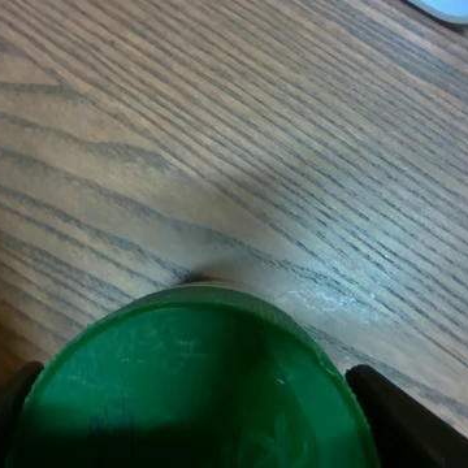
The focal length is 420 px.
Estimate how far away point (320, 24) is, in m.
0.164
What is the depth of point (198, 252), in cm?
15.9
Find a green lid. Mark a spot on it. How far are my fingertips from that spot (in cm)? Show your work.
Where the fingertips would meet: pixel (207, 387), depth ~ 9.5 cm
Green lid: pixel (193, 384), depth ~ 7.2 cm
Forward = object depth - fingertip depth = 7.2 - 9.5 = -2.3 cm
Right of the fingertips ~ -0.2 cm
Down from the fingertips ~ -0.9 cm
Total distance = sqrt(forward**2 + right**2 + down**2) = sqrt((-2.3)**2 + (-0.2)**2 + (-0.9)**2) = 2.5 cm
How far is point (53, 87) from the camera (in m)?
0.170
